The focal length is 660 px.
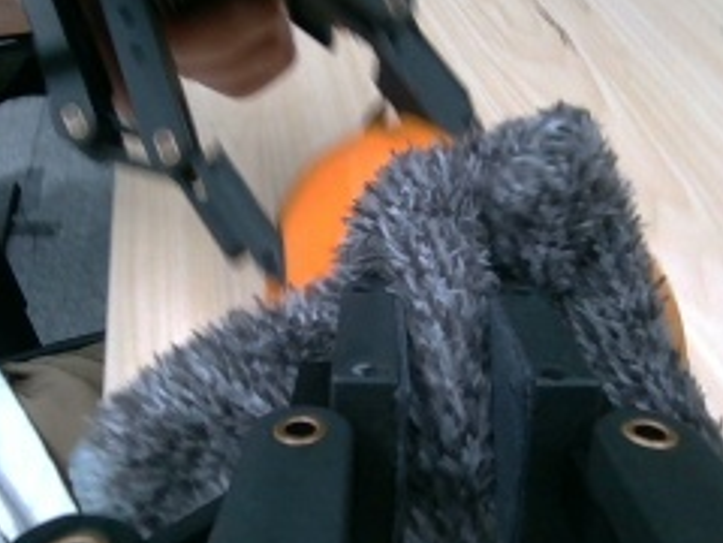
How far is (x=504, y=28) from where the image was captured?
0.393 m

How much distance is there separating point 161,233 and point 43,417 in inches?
4.78

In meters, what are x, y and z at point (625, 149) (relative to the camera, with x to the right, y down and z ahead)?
(0.127, -0.058, 0.312)

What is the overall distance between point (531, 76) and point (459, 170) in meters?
0.268

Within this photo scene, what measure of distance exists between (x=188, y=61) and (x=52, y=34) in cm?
4.6

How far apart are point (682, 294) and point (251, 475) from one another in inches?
9.31

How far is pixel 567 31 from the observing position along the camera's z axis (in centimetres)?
38.2

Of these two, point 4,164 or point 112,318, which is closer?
point 112,318

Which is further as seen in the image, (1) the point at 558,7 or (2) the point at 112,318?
(1) the point at 558,7

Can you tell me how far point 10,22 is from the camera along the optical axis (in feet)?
0.914

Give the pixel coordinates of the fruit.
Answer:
(335,200)

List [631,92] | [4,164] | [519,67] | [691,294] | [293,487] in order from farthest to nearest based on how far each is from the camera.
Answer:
[4,164] > [519,67] > [631,92] > [691,294] > [293,487]

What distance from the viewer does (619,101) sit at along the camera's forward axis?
33.6 cm

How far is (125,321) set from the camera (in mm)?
287

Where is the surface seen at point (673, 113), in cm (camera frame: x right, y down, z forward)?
(15.6, -7.9, 32.4)

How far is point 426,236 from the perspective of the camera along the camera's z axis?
0.106 metres

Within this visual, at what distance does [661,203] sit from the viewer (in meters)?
0.287

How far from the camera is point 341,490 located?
61mm
